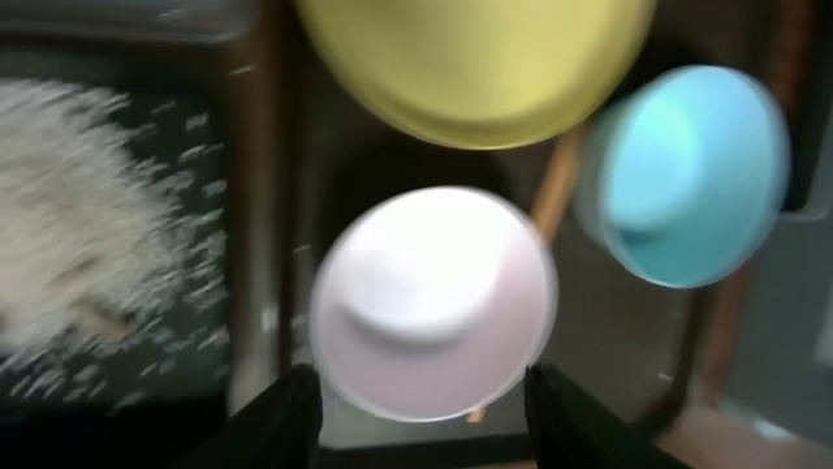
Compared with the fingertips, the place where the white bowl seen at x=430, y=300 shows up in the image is higher.
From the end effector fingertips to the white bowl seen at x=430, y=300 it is 154 mm.
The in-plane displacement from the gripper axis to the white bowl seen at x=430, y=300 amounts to 7 mm to the right and 72 mm down.
